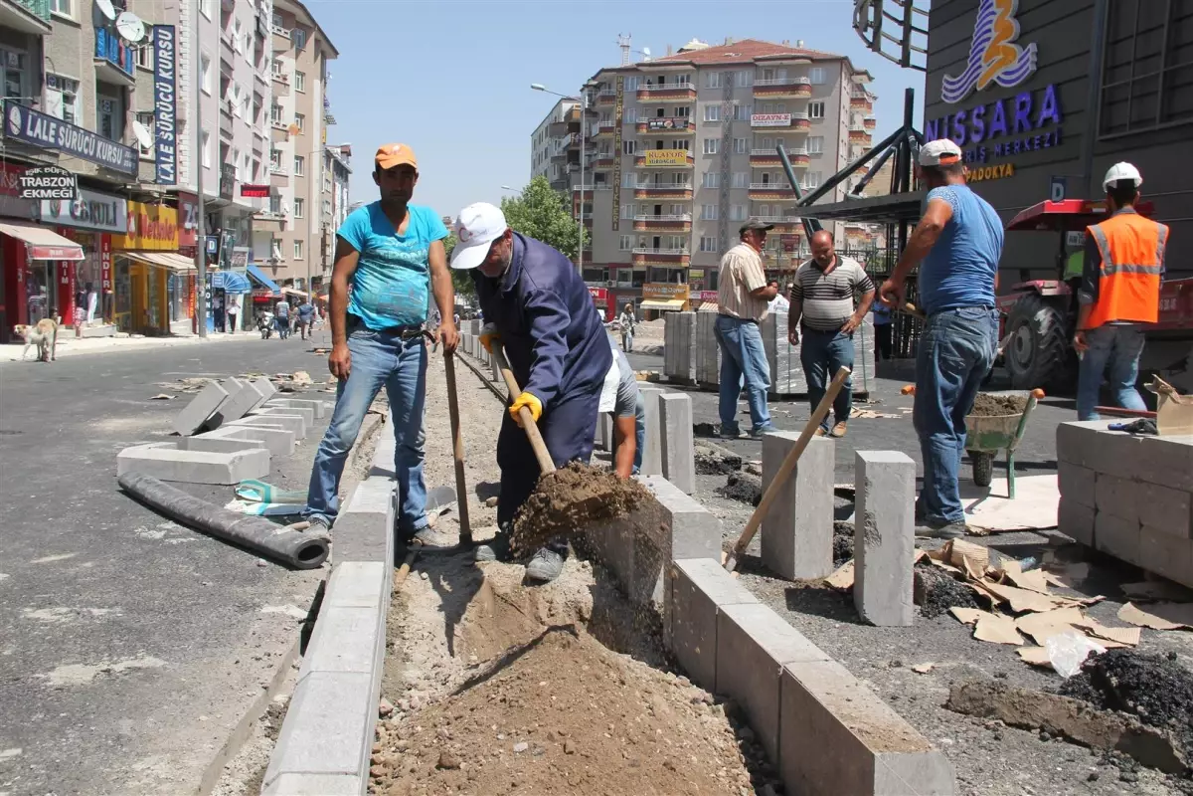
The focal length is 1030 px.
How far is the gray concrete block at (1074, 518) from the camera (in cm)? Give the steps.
Edges: (1060, 497), (1092, 547)
Actual size ≈ 28.5 cm
Apparent size = √((1092 − 1060)² + (547 − 497)²) = 59 px
Distance from the camera = focal length × actual size ÷ apparent size = 1030 × 28.5 ÷ 59 = 497.5 cm
